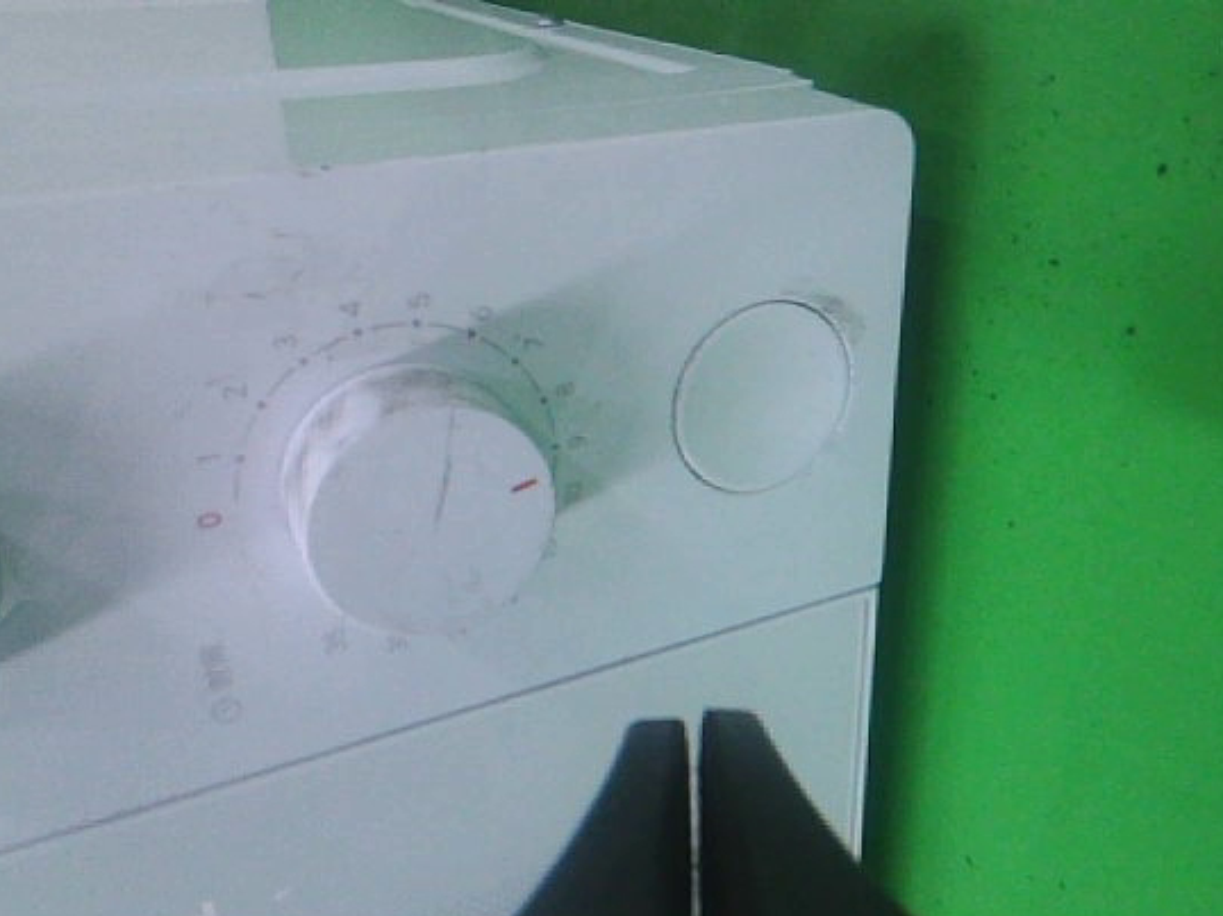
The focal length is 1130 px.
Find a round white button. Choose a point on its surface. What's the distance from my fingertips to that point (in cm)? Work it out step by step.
Where the fingertips would meet: at (670, 801), depth ≈ 12.0 cm
Round white button: at (760, 392), depth ≈ 19.2 cm
Ahead = object depth - fingertip depth = 19.2 - 12.0 = 7.2 cm
Right of the fingertips ≈ 1.5 cm
Down from the fingertips ≈ -5.0 cm
Total distance = sqrt(ahead^2 + right^2 + down^2) = sqrt(7.2^2 + 1.5^2 + (-5.0)^2) = 8.9 cm
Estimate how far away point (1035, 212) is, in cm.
18.8
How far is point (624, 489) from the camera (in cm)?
18.9
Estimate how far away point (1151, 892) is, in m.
0.189
